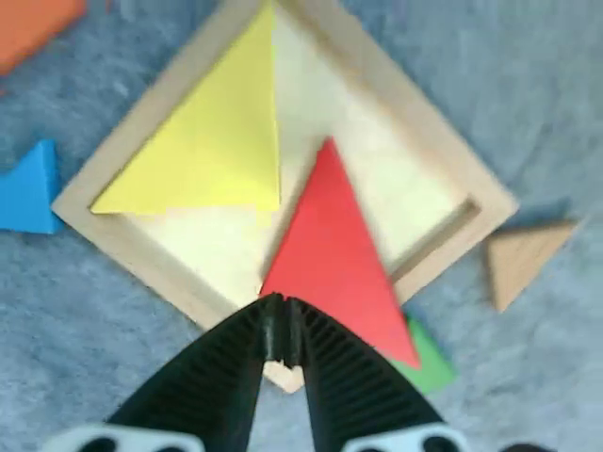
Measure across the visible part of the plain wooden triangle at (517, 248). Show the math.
Real size ≈ 2.2 cm
Opposite edges: (498, 231), (540, 269)
Size in the image = sqrt((540 - 498)^2 + (269 - 231)^2) = 57 px
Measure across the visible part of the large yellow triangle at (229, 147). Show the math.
Real size ≈ 4.3 cm
Opposite edges: (180, 105), (279, 191)
Size in the image = sqrt((279 - 180)^2 + (191 - 105)^2) = 131 px
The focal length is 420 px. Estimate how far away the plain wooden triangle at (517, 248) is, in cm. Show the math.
Depth = focal length * real size / size in the image = 420 * 2.2 / 57 = 16.2 cm
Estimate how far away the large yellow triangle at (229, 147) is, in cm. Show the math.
Depth = focal length * real size / size in the image = 420 * 4.3 / 131 = 13.8 cm
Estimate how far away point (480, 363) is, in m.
0.188
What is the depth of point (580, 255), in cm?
16.9
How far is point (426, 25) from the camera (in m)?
0.142
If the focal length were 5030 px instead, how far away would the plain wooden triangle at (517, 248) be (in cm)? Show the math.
Depth = focal length * real size / size in the image = 5030 * 2.2 / 57 = 194.1 cm
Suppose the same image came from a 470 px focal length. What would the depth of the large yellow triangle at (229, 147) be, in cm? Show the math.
Depth = focal length * real size / size in the image = 470 * 4.3 / 131 = 15.4 cm
